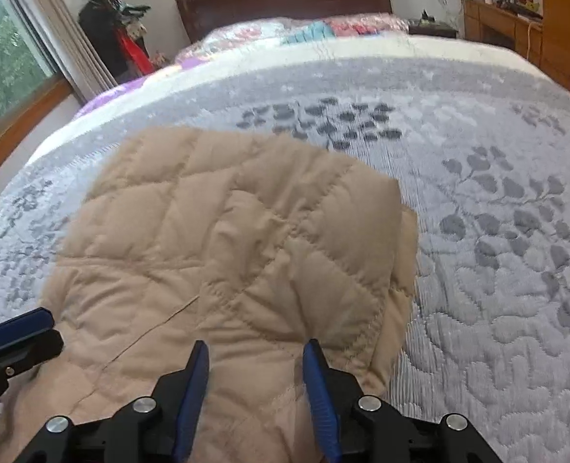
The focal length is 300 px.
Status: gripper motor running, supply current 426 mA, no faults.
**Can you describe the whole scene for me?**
A tan, folded piece of fabric, which looks like a garment, lies on a bed with a grey leaf-patterned cover. Dark gripper fingers reach in from the bottom and left edges. Behind it are some colourful fabrics at the far end of the bed, with a window at the upper left.

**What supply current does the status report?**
426 mA

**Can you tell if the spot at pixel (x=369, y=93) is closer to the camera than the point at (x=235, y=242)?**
no

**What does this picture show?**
It shows a folded tan fabric item lying on a patterned bed, with black gripper fingers in front of it.

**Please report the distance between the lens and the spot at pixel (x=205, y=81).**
approximately 543 millimetres

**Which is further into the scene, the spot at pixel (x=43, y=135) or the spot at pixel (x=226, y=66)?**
the spot at pixel (x=43, y=135)

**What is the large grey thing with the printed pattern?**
A bedspread

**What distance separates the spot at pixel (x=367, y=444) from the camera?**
approximately 60 millimetres

